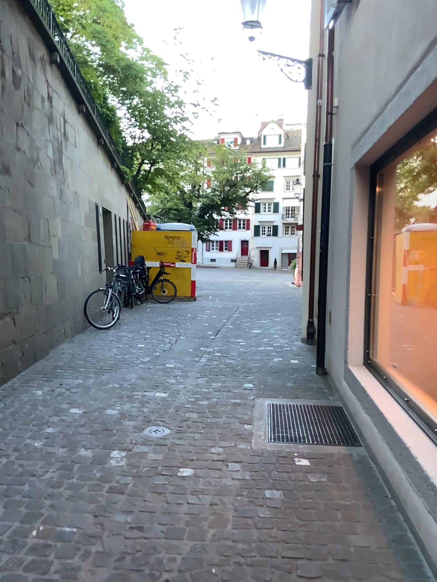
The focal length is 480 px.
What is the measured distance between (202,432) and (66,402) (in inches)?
50.5

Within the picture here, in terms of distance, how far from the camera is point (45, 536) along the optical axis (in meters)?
2.19

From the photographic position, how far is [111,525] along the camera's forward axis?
2.31m

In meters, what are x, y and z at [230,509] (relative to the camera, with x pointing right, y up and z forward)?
(0.06, -1.15, 2.46)

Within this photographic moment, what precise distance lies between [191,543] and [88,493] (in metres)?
0.71

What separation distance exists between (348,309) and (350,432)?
3.43ft

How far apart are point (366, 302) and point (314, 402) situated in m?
1.00

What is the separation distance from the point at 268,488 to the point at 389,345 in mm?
1300

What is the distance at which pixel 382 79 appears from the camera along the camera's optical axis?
293 centimetres

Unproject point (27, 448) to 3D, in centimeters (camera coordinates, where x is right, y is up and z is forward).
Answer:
(-124, -107, 315)

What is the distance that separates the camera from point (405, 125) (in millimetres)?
2592

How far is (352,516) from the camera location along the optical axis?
2.38 m

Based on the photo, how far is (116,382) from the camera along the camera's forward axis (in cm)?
478

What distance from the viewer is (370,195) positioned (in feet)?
13.1

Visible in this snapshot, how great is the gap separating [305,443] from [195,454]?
0.77 m

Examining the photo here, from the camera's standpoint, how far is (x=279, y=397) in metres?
4.40

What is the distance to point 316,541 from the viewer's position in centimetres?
218

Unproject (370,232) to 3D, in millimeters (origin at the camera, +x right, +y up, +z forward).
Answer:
(1283, 441, 4035)
